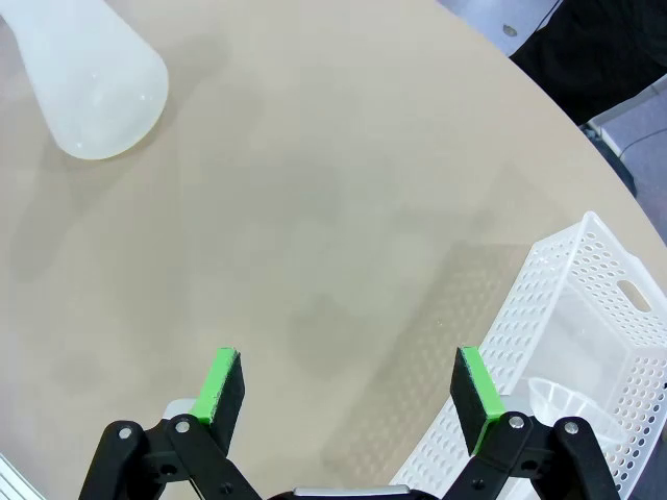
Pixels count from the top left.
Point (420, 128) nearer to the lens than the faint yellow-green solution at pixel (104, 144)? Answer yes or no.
no
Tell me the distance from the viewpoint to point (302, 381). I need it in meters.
Roughly 0.250 m from the viewpoint.
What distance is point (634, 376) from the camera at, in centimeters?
It's roughly 29.3 cm from the lens.
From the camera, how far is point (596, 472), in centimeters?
Looks like 6.5 cm.
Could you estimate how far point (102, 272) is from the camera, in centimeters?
Roughly 23.5 cm from the viewpoint.
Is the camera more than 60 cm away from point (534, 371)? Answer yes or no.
no
